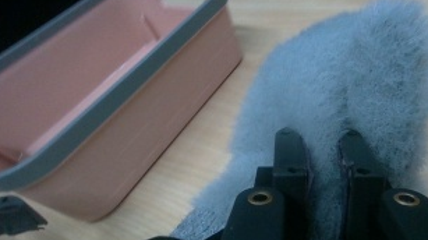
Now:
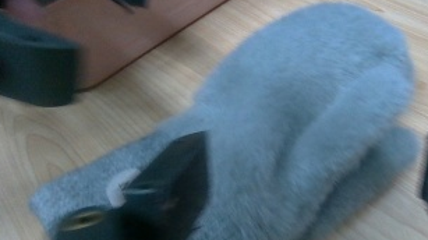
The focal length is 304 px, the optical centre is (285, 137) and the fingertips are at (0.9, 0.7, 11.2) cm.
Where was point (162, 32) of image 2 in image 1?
[163, 143]
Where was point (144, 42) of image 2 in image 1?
[149, 157]
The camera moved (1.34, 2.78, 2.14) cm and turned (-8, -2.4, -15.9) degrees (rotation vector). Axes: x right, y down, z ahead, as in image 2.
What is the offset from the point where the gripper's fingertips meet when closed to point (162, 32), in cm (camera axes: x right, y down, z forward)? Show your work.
In image 1: (163, 143)
Lens distortion: small
Without the rotation = (163, 143) rotated by (8, 2.4, 15.9) degrees = (185, 69)
Parallax in y = 69 - 32 = 37 px
Pixels from centre = 69 - 137 = -68 px
Depth = (focal length * move down - pixels from centre * move ahead) / parallax = (304 * 2.78 - (-68) * 2.14) / 37 = (845.12 - (-145.52)) / 37 = 990.64 / 37 = 26.8 cm
Right of the camera = (x - centre x) * depth / focal length = (162 - 285) * 26.8 / 304 = -10.8 cm
Down from the camera = (y - centre y) * depth / focal length = (32 - 137) * 26.8 / 304 = -9.3 cm
Offset = (right, down, depth) - fingertips = (-10.8, -9.3, 26.8) - (0.9, 0.7, 11.2) = (-11.7, -10.0, 15.6) cm
Between the fingers? no
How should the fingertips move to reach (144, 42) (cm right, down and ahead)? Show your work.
In image 1: (149, 157)
Lens distortion: small
Without the rotation = (149, 157) rotated by (8, 2.4, 15.9) degrees = (168, 79)
Parallax in y = 79 - 42 = 37 px
Pixels from centre = 79 - 137 = -58 px
Depth = (focal length * move down - pixels from centre * move ahead) / parallax = (304 * 2.78 - (-58) * 2.14) / 37 = (845.12 - (-124.12)) / 37 = 969.24 / 37 = 26.2 cm
Right of the camera = (x - centre x) * depth / focal length = (144 - 285) * 26.2 / 304 = -12.2 cm
Down from the camera = (y - centre y) * depth / focal length = (42 - 137) * 26.2 / 304 = -8.2 cm
Offset = (right, down, depth) - fingertips = (-12.2, -8.2, 26.2) - (0.9, 0.7, 11.2) = (-13.1, -8.9, 15.0) cm
Between the fingers? no
